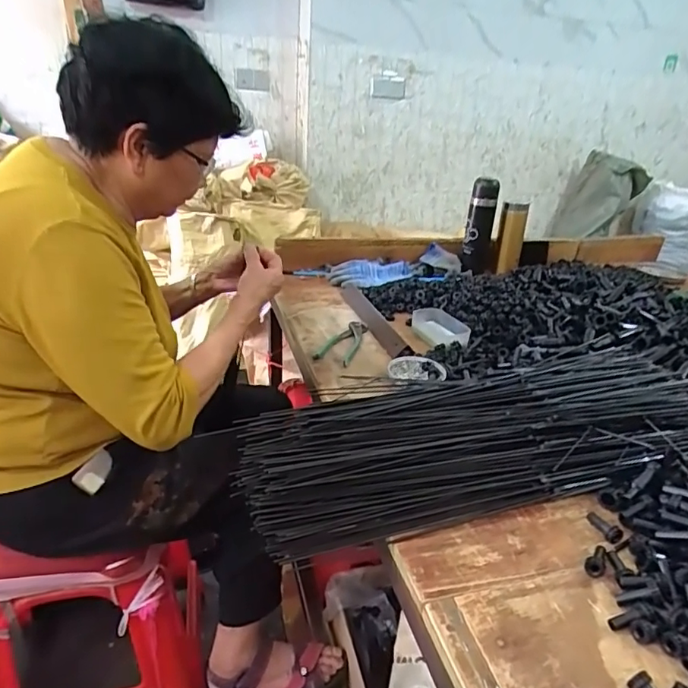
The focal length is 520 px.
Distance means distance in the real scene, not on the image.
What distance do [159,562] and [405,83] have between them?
7.814 feet

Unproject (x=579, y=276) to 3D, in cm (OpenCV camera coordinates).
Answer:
(51.6, -14.9, 113.8)

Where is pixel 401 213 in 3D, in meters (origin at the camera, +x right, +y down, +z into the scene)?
(0.303, -0.692, 2.739)

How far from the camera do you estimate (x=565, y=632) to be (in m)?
0.437

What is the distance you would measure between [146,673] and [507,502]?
2.437 ft

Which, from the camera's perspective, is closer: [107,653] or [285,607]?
[107,653]

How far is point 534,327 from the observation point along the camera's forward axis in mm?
929

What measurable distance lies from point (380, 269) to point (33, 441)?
774mm

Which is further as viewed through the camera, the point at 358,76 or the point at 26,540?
the point at 358,76

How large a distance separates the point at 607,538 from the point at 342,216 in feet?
8.138

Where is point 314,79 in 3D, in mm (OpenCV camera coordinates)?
(-143, -1262, 2473)

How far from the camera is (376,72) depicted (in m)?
2.422

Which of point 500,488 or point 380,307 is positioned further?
point 380,307

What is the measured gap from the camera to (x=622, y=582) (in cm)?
47.1

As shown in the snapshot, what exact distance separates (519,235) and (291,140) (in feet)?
5.946

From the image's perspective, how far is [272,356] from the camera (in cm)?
124.2

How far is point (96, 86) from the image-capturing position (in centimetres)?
70.5

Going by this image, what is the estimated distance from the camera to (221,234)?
1.961 meters

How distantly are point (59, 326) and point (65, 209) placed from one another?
0.137 metres

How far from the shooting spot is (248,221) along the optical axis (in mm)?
2169

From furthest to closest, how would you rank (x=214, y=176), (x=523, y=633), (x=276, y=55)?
(x=276, y=55) → (x=214, y=176) → (x=523, y=633)

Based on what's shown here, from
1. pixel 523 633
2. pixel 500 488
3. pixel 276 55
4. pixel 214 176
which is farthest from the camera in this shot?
pixel 276 55

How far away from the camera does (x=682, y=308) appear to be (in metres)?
1.026
